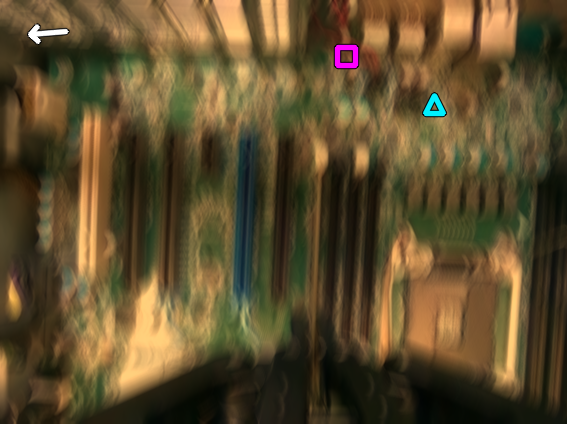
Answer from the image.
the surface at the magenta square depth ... 0.19 metres
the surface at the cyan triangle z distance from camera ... 0.19 metres
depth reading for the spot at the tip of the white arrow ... 0.18 metres
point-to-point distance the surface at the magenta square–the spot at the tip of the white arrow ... 0.17 metres
